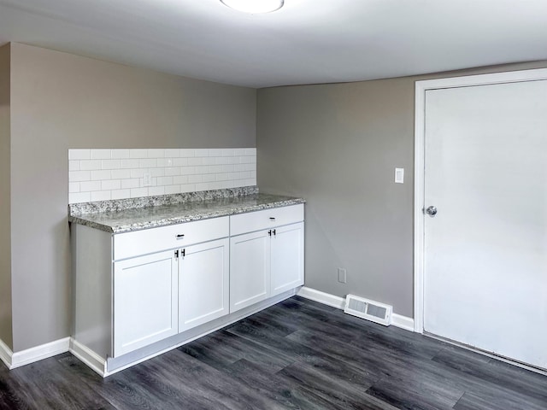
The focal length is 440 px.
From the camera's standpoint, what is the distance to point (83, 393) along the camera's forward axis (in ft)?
8.38

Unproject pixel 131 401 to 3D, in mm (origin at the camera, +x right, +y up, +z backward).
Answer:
(-807, -1117, -2475)

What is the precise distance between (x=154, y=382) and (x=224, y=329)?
33.3 inches

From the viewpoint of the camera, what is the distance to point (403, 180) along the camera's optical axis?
3420 millimetres

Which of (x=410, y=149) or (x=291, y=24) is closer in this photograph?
(x=291, y=24)

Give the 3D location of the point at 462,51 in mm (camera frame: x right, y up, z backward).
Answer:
(1107, 897, -2551)

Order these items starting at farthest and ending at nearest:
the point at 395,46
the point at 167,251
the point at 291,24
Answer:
1. the point at 167,251
2. the point at 395,46
3. the point at 291,24

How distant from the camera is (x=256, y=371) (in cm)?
281

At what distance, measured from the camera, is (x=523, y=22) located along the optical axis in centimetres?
200

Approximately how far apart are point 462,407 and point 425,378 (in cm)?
31

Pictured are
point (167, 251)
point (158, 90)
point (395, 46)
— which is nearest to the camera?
point (395, 46)

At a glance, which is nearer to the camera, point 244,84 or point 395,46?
point 395,46

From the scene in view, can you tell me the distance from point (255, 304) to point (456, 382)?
1.68 m

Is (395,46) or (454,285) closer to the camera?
(395,46)

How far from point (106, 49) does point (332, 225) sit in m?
2.29

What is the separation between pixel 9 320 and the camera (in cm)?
283

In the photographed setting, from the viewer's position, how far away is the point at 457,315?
321 cm

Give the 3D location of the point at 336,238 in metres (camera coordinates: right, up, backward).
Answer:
(0.56, -0.30, -3.90)

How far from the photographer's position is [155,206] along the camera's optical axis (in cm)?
351

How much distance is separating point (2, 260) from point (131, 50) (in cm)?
161

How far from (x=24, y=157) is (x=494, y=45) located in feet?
9.46

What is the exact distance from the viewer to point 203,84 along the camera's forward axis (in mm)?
3852

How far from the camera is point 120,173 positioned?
3.29 m
